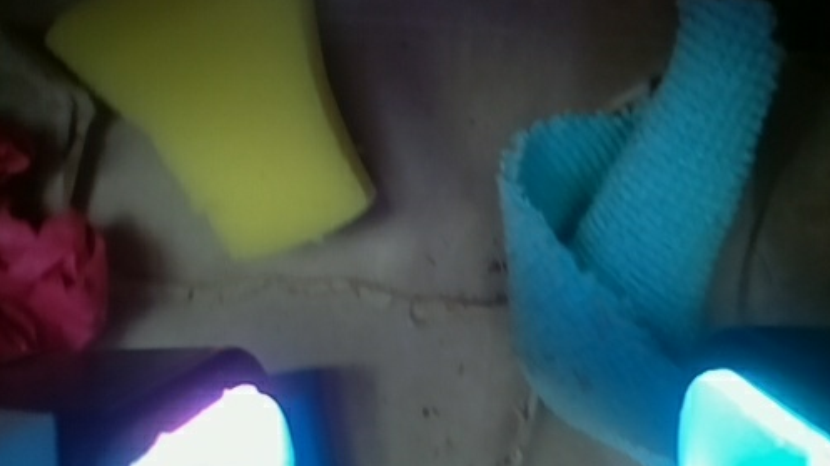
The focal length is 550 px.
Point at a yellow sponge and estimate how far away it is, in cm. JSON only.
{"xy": [217, 96], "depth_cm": 9.4}
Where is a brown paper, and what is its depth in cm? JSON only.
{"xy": [60, 122], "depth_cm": 10.8}
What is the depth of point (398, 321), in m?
0.12
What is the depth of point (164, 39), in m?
0.09
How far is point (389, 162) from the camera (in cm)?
12.4
